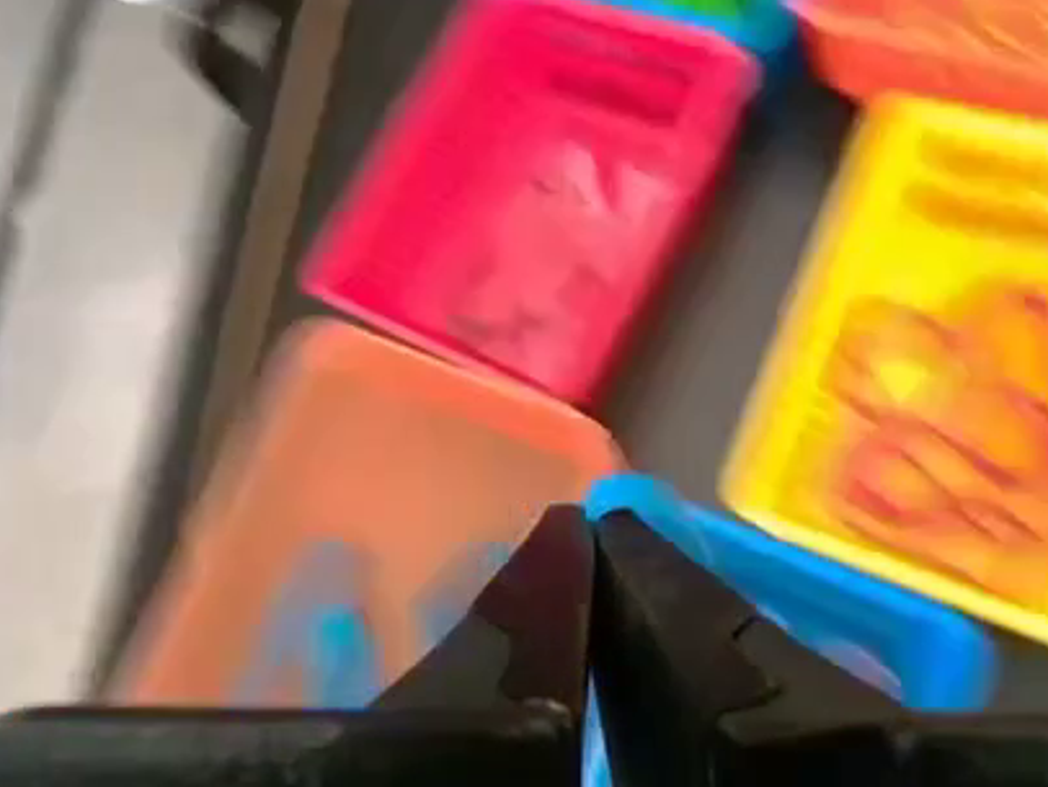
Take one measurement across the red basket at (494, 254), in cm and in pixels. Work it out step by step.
Physical size ≈ 12.1 cm
Edges: (404, 110), (674, 245)
Size in the image = sqrt((674 - 404)^2 + (245 - 110)^2) = 302 px
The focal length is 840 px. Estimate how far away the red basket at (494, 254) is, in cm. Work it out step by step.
Depth = focal length * physical size / size in the image = 840 * 12.1 / 302 = 33.7 cm
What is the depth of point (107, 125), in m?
1.660
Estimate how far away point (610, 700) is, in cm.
8.6
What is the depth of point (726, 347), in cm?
33.0
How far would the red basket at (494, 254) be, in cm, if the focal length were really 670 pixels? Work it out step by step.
Depth = focal length * physical size / size in the image = 670 * 12.1 / 302 = 26.8 cm
